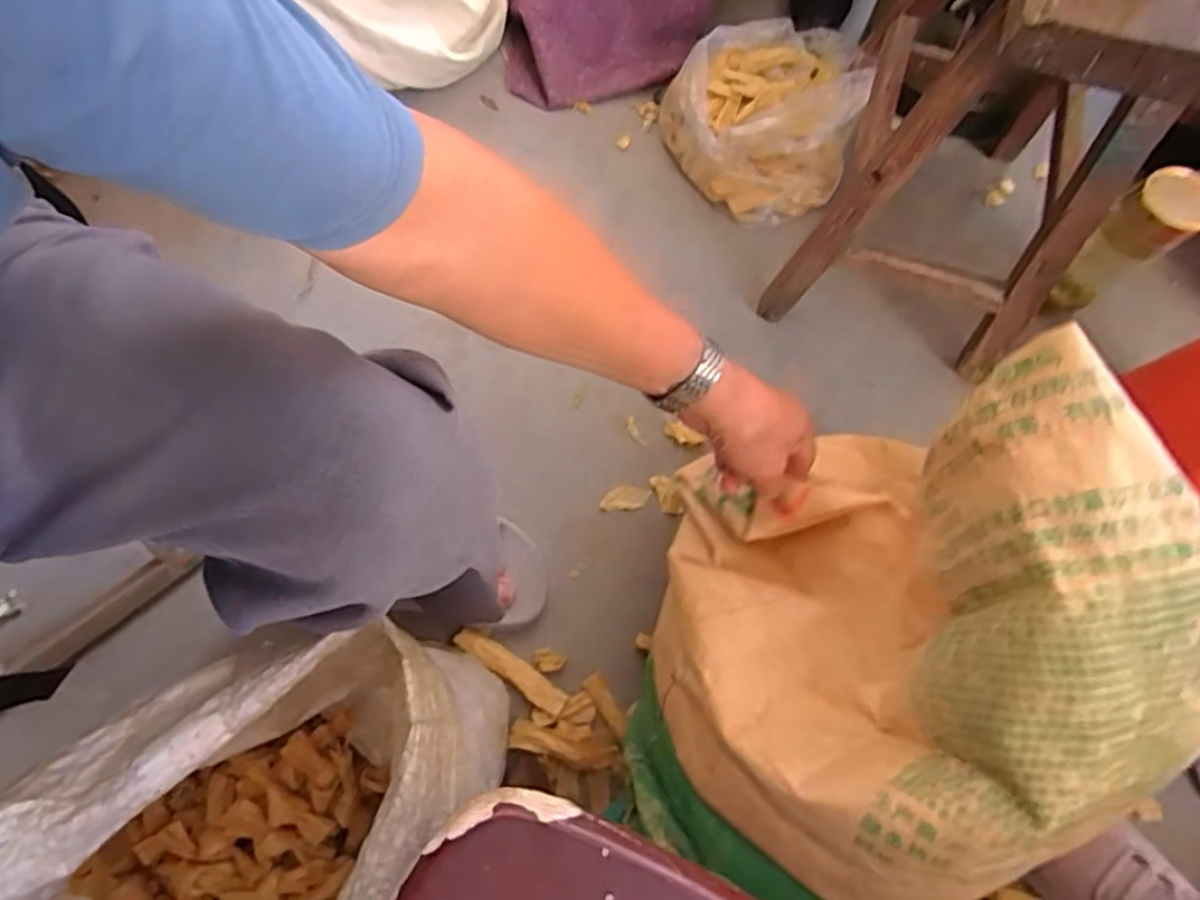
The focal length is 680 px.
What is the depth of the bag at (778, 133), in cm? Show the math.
Edges: (660, 101), (868, 101)
Actual size ≈ 26.4 cm
Apparent size = 868 − 660 = 208 px
Depth = focal length × actual size / apparent size = 680 × 26.4 / 208 = 86.3 cm
